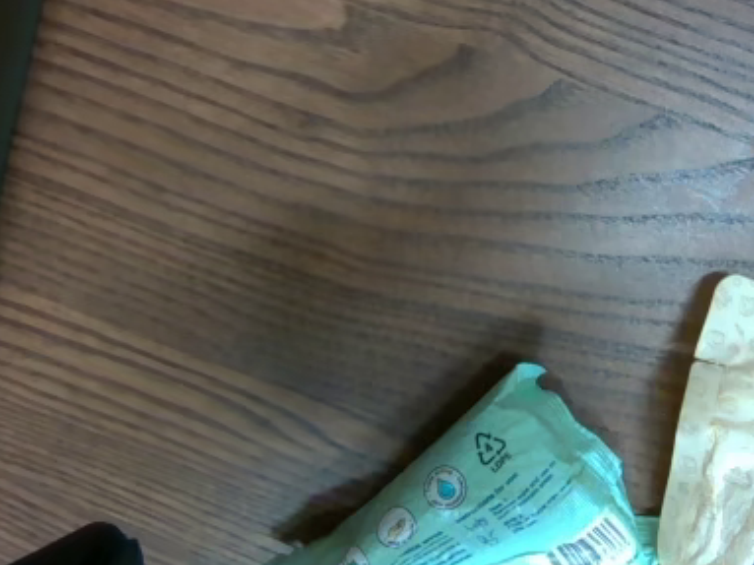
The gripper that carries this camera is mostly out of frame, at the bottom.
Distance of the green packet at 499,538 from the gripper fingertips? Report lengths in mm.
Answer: around 105 mm
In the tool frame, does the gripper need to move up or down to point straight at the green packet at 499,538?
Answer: down
